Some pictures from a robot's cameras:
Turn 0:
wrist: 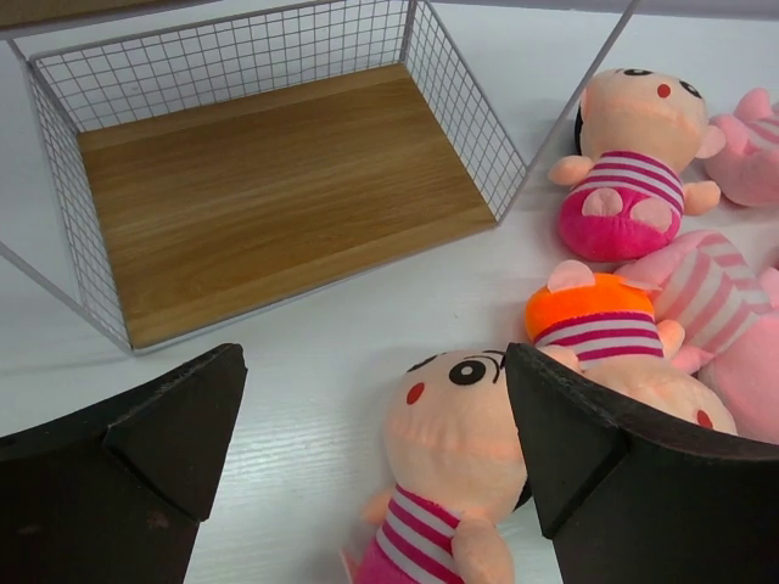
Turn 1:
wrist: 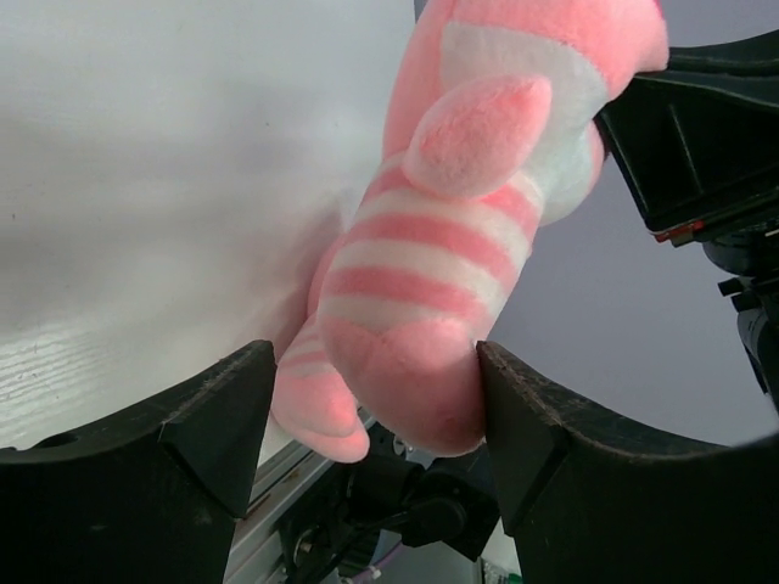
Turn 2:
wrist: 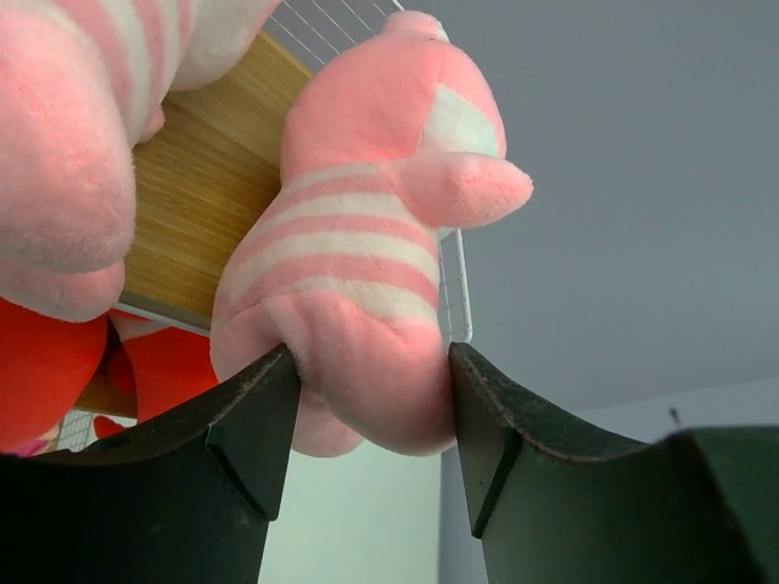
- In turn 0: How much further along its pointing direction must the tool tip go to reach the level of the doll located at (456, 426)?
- 2.1 cm or so.
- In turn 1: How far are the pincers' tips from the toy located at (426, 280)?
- Looks like 3.2 cm.
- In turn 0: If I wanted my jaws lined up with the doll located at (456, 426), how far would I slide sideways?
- It comes to 3.9 cm to the right.
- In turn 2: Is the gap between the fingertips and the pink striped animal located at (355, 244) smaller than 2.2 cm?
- no
